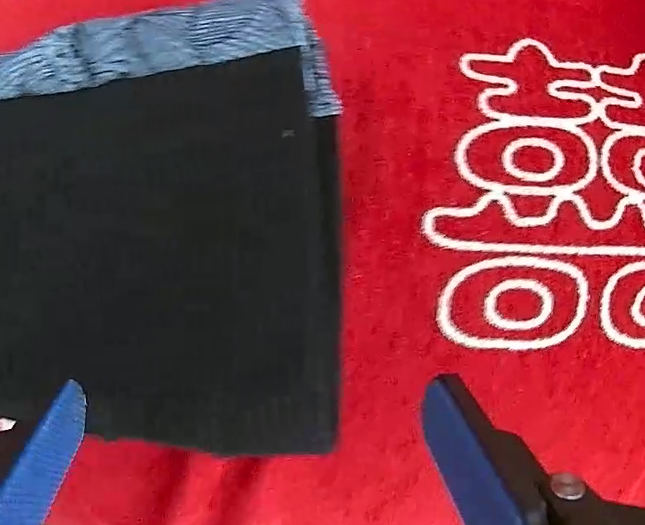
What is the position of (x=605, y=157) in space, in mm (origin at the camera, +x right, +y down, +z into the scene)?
(156, -55, 247)

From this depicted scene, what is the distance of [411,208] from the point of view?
10.00 inches

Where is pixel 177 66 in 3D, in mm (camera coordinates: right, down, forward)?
(-58, -81, 196)

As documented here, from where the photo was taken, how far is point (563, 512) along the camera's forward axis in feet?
0.238

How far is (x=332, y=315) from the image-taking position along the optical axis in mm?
187

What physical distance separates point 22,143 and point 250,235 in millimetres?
127

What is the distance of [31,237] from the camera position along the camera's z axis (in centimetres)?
20.7

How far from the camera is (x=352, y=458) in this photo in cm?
25.0

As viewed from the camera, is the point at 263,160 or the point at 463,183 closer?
the point at 263,160

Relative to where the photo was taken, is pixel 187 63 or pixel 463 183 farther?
pixel 463 183

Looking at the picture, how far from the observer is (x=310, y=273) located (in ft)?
0.602

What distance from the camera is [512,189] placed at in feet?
0.819

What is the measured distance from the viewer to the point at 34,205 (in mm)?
209

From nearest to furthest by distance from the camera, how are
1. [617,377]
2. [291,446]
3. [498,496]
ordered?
[498,496] < [291,446] < [617,377]

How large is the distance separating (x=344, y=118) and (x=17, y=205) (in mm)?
171

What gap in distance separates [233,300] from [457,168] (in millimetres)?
137

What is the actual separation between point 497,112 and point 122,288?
205 mm

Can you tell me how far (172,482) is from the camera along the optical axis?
10.16 inches

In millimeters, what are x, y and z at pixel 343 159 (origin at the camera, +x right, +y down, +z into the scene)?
(11, -52, 260)

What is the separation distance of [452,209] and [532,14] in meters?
0.136

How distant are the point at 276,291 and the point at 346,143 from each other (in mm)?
109

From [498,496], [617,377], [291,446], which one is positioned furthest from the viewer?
[617,377]

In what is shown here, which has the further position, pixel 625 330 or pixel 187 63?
pixel 625 330
